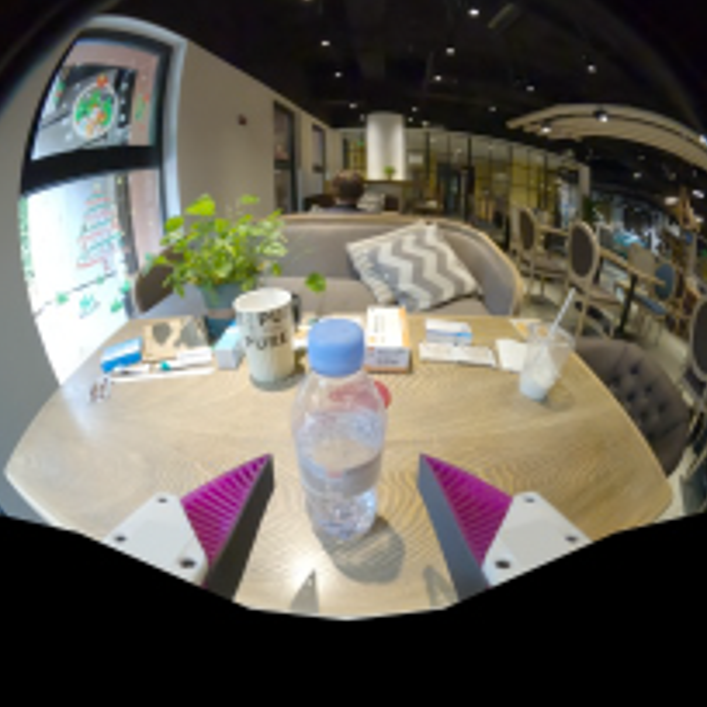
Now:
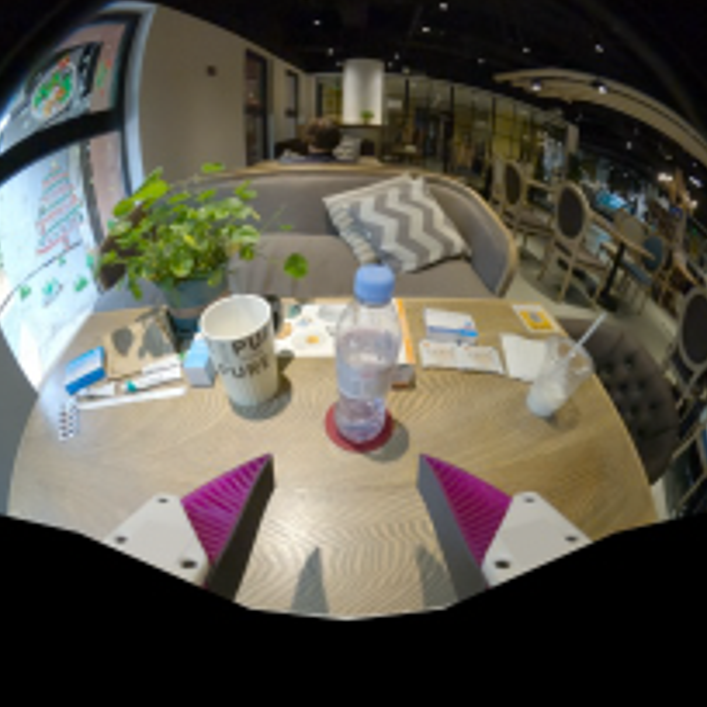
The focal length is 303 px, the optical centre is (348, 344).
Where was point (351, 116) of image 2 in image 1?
[375, 171]
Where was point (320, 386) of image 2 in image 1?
hidden
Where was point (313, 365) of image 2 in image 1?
hidden
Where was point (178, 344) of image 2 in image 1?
[211, 340]
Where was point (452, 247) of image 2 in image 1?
[464, 286]
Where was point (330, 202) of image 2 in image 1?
[353, 248]
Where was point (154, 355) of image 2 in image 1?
[188, 345]
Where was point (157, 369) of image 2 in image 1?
[190, 355]
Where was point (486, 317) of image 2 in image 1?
[484, 327]
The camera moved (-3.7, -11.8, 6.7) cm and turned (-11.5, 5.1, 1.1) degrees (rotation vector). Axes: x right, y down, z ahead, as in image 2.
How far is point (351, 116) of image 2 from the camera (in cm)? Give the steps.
Same point in image 1: (375, 171)
Lens distortion: too large to triangulate
Depth by eye: about 379.1 cm
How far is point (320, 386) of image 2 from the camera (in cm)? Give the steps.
Same point in image 1: hidden, so can't triangulate
Depth by eye: about 43.6 cm
